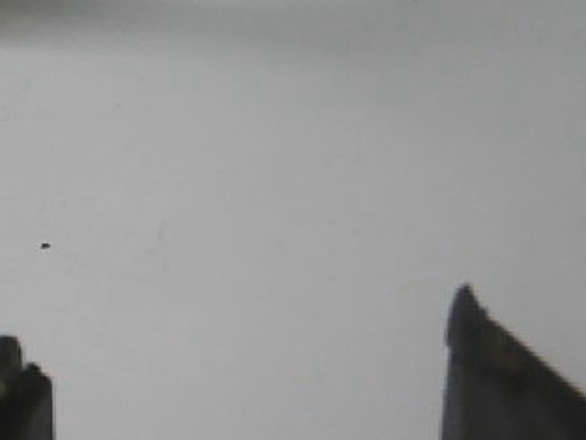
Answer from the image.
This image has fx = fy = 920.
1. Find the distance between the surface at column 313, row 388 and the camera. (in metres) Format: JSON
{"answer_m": 0.329}
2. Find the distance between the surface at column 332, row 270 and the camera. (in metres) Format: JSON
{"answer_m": 0.347}
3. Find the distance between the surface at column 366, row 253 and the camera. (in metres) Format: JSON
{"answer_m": 0.352}
